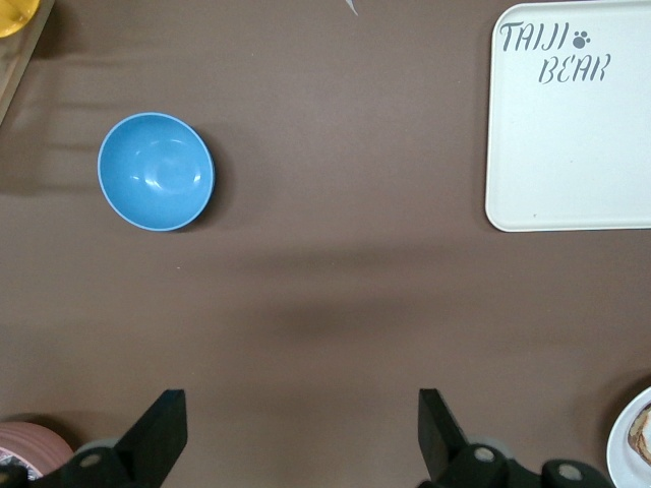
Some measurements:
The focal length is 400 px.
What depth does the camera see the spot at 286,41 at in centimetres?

47.2

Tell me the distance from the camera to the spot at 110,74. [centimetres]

48.4

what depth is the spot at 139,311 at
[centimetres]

54.1

